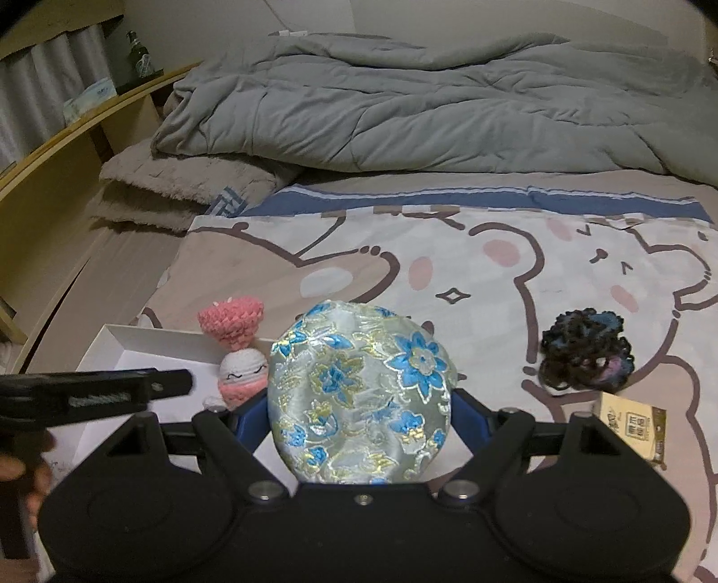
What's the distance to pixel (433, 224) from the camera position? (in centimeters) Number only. 42.1
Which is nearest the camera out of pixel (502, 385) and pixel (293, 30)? pixel (502, 385)
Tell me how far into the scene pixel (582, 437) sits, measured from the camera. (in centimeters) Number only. 7.2
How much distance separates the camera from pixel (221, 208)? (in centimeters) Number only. 52.8
